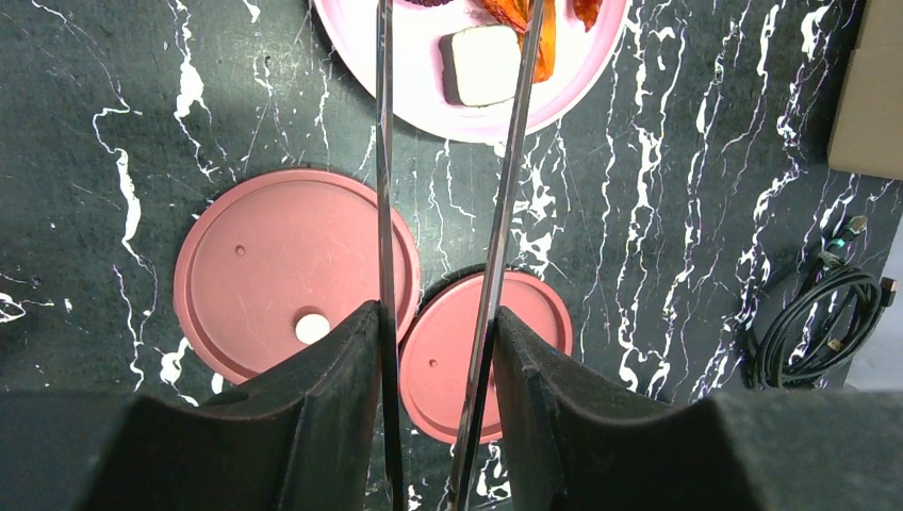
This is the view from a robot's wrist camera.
how far left-right is the pink plate at pixel (459, 122) relative to the hand
[centimetres] Tell me briefly.
Answer:
Just about 1.2 centimeters to the right.
The food at pixel (480, 50) sideways from the fingers: how far in centimetres? Tell me briefly.
Answer:
Just about 2.3 centimeters to the right.
find the forward offset of the food at pixel (480, 50) from the fingertips along the tool axis
[centimetres] Tell me briefly.
Answer:
17.3 centimeters or so.
Ignoring left-right and up-down, how far ahead of the fingers along the gripper's pointing direction is the pink plate at pixel (459, 122) in centimetres? Tell me briefly.
Answer:
Approx. 16.1 centimeters.
